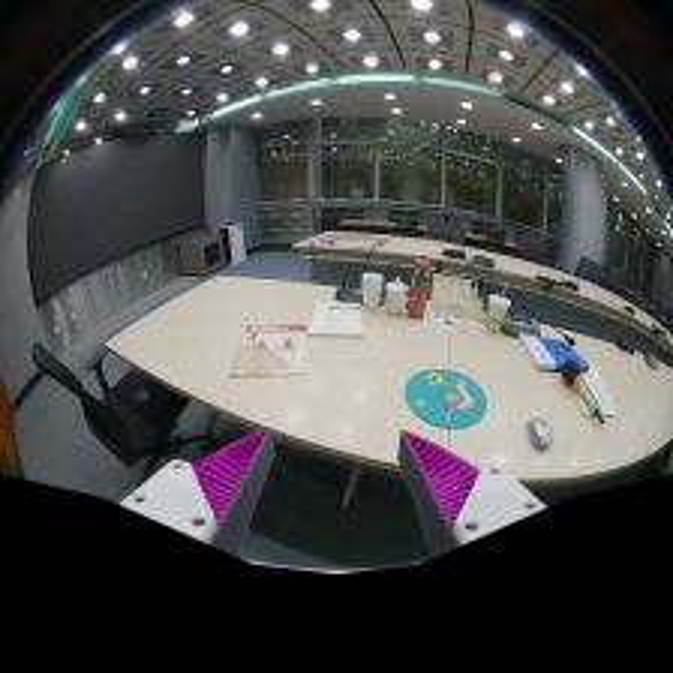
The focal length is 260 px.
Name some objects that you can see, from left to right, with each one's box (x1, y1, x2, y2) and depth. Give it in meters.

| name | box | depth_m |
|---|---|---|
| magazine | [228, 324, 306, 379] | 0.791 |
| white notebook | [306, 300, 364, 336] | 0.953 |
| black office chair | [321, 207, 349, 231] | 4.184 |
| black office chair | [364, 204, 388, 222] | 4.298 |
| white bottle | [385, 276, 409, 315] | 0.951 |
| round teal mouse pad | [406, 370, 487, 430] | 0.594 |
| red bottle | [409, 258, 433, 318] | 0.889 |
| black office chair | [427, 216, 472, 243] | 2.667 |
| green white paper cup | [487, 294, 511, 333] | 0.818 |
| black office chair | [487, 228, 508, 252] | 2.697 |
| black office chair | [517, 234, 547, 264] | 2.788 |
| silver computer mouse | [529, 418, 553, 448] | 0.429 |

